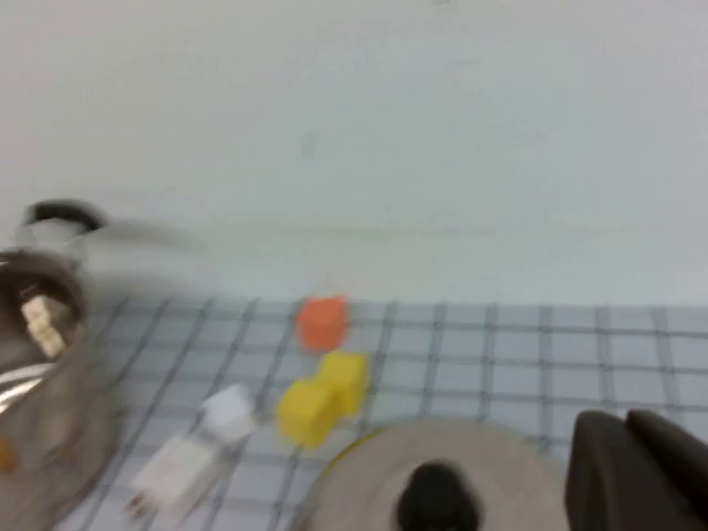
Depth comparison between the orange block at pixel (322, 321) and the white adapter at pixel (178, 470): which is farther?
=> the orange block
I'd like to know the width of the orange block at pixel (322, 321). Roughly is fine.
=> 5 centimetres
